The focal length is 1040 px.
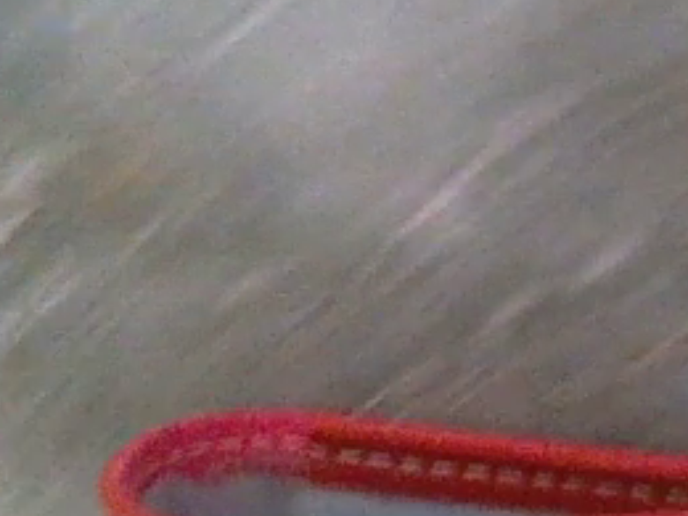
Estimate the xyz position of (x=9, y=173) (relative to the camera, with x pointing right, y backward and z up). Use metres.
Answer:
(-0.031, -0.105, 0.008)

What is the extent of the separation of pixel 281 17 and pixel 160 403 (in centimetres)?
4.0

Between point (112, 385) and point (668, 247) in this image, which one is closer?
point (668, 247)

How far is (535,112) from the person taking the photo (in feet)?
0.286

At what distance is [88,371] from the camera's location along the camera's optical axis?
10.8 centimetres

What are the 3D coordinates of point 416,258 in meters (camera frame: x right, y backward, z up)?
(0.007, -0.093, 0.000)

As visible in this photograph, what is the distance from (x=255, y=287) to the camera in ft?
0.326

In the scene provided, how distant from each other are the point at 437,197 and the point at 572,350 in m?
0.018

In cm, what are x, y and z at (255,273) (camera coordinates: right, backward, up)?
(-0.8, -9.9, -0.2)

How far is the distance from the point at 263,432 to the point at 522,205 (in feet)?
0.104

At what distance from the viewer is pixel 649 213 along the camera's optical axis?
0.281ft

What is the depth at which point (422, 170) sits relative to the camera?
92 millimetres

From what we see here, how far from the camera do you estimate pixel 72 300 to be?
106 mm

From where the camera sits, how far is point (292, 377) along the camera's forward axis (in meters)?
0.100

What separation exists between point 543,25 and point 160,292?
44 millimetres

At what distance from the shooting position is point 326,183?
0.095 metres

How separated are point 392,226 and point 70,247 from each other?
32 millimetres

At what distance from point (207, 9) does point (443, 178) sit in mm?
26

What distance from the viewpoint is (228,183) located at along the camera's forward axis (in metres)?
0.098
